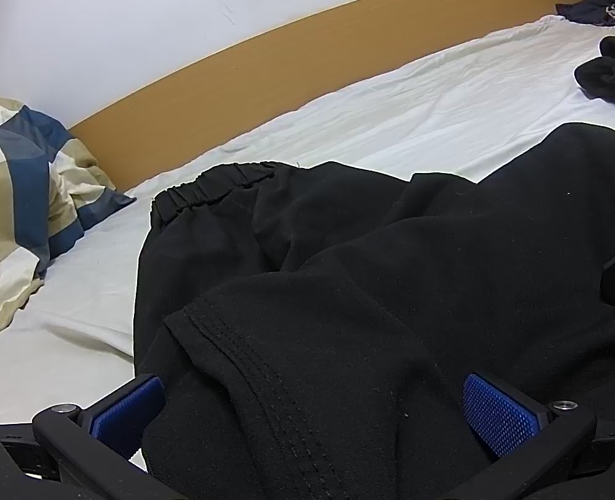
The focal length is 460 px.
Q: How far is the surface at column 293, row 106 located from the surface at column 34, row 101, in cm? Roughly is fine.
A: 70 centimeters
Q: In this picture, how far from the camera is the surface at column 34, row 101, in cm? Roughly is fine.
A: 101 centimeters
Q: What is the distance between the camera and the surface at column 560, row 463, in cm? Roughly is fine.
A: 7 centimeters
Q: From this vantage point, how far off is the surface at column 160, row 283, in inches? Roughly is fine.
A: 10 inches
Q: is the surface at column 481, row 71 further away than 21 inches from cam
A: Yes
